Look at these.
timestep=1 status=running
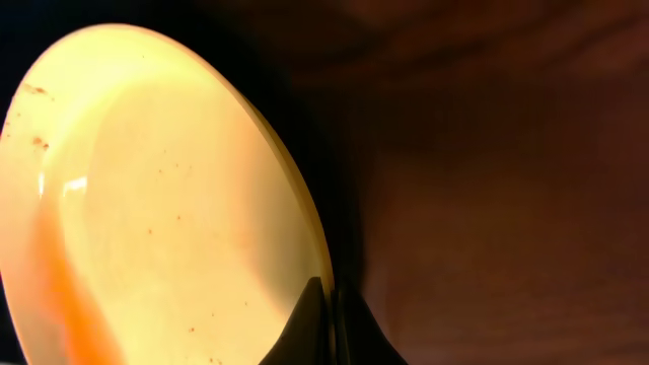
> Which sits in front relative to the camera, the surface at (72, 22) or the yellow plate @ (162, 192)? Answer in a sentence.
Of the two, the surface at (72, 22) and the yellow plate @ (162, 192), the one nearest the camera is the yellow plate @ (162, 192).
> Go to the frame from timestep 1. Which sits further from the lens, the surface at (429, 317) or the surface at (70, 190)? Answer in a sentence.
Of the surface at (70, 190) and the surface at (429, 317), the more distant from the viewpoint is the surface at (429, 317).
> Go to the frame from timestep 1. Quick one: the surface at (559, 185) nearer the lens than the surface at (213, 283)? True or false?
false
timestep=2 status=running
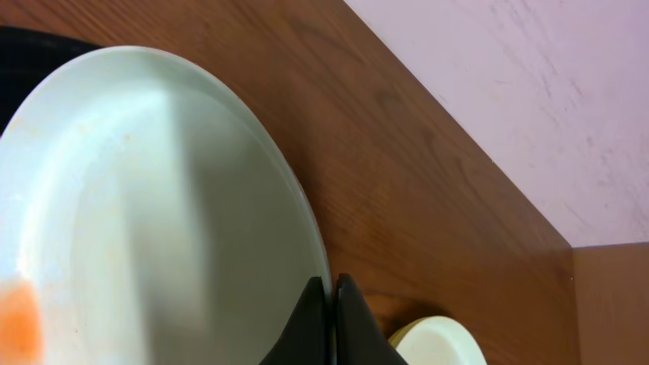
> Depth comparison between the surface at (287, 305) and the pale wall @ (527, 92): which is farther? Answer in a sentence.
Of the surface at (287, 305) and the pale wall @ (527, 92), the one farther from the camera is the pale wall @ (527, 92).
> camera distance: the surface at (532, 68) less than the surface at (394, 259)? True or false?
false
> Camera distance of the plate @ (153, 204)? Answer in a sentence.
In this image, the depth of the plate @ (153, 204) is roughly 14.3 centimeters.
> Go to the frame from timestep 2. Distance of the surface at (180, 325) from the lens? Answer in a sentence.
Measured from the camera, the surface at (180, 325) is 13.7 centimeters away.
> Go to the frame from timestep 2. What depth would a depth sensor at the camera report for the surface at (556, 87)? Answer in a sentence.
The surface at (556, 87) sits 42.7 centimeters from the camera.
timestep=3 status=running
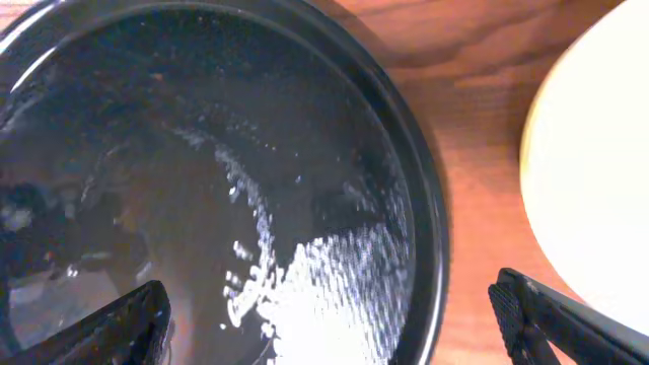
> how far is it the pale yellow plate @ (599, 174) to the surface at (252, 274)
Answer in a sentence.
The surface at (252, 274) lies at a distance from the pale yellow plate @ (599, 174) of about 21.7 centimeters.
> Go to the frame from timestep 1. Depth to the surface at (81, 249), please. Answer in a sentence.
The surface at (81, 249) sits 11.8 centimeters from the camera.
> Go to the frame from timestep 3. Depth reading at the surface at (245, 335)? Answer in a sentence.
The estimated depth of the surface at (245, 335) from the camera is 22.1 centimeters.
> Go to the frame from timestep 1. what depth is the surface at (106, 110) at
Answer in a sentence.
The z-distance from the camera to the surface at (106, 110) is 10.5 centimeters.
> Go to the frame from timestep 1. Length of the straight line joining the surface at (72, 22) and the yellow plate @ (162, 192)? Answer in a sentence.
A string stretched from the surface at (72, 22) to the yellow plate @ (162, 192) would measure 16.0 centimeters.
